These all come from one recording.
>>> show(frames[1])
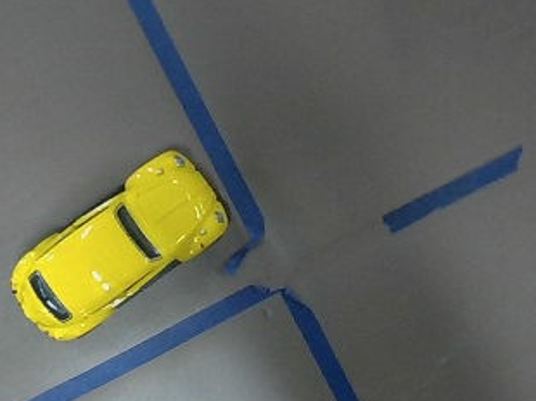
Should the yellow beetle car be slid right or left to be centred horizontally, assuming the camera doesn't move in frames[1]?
Right.

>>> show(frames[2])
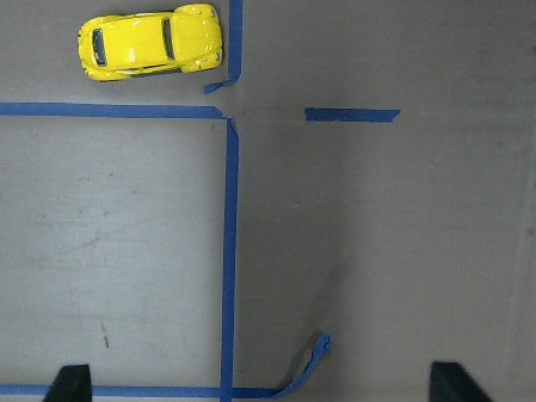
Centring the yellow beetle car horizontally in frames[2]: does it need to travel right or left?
Right.

